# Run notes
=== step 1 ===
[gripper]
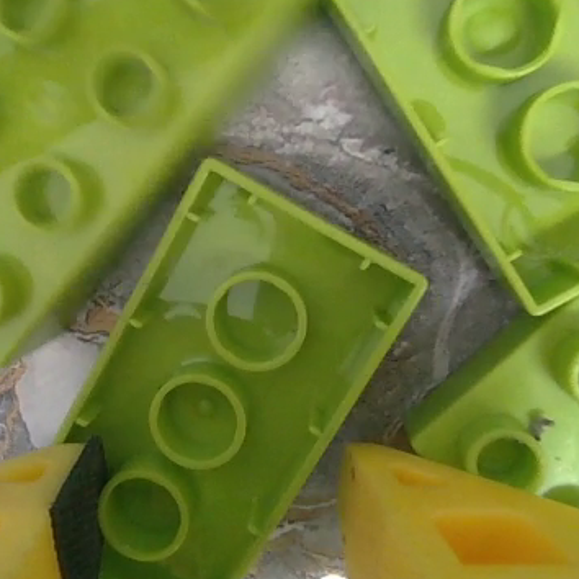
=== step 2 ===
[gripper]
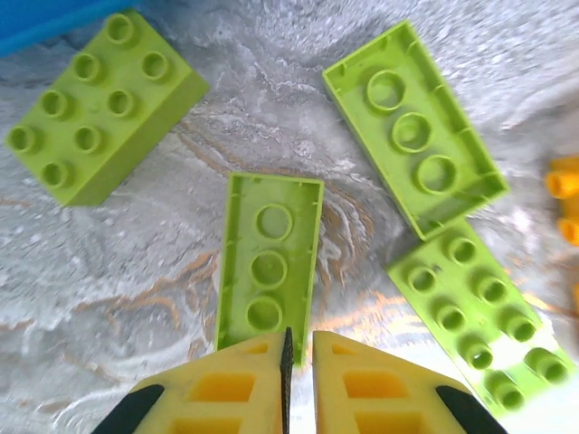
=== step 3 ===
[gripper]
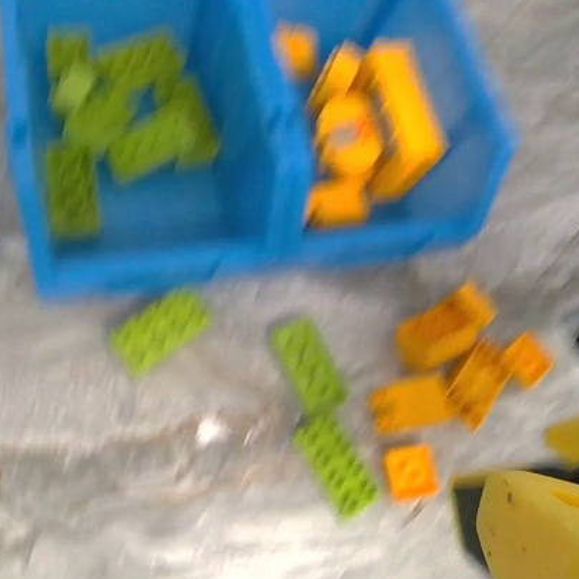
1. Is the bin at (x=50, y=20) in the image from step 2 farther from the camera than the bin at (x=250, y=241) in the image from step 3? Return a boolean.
false
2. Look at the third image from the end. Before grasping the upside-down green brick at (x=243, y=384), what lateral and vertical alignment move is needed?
right: 0.003 m and up: 0.018 m
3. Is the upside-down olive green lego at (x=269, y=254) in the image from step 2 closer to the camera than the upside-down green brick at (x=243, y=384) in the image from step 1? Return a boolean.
false
